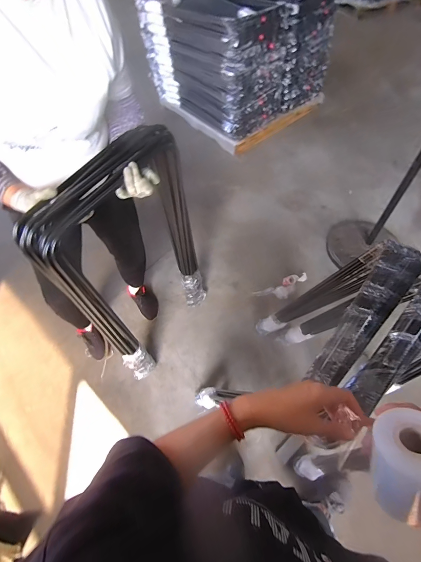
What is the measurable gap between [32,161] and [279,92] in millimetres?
2025

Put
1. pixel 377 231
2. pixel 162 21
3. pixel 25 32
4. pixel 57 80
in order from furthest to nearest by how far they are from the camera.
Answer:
pixel 162 21 → pixel 377 231 → pixel 57 80 → pixel 25 32

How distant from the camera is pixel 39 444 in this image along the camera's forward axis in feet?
4.07

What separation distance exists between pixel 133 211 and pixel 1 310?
1.08m

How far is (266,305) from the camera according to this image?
1.56m

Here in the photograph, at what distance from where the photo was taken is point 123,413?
4.341 feet

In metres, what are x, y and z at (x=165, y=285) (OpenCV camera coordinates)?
(-0.253, 0.027, 1.651)

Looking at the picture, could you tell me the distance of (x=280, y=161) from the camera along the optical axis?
2131 millimetres

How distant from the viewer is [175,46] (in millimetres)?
2020

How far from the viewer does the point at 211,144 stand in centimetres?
206.7

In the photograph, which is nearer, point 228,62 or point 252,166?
point 228,62

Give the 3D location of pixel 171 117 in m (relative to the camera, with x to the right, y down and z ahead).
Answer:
(-0.261, -1.100, 1.971)

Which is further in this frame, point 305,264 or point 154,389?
point 305,264

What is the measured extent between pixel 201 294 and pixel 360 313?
1065mm

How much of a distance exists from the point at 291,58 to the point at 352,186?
3.214 feet

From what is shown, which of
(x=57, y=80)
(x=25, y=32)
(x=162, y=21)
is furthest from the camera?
(x=162, y=21)

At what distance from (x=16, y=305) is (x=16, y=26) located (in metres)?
1.44

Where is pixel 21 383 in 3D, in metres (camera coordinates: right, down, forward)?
(-0.893, 0.485, 1.379)

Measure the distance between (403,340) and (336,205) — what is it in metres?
1.63

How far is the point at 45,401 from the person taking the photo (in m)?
1.33

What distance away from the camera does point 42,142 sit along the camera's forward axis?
0.64 metres

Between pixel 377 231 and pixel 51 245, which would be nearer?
pixel 51 245

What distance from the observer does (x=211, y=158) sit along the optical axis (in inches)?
82.22
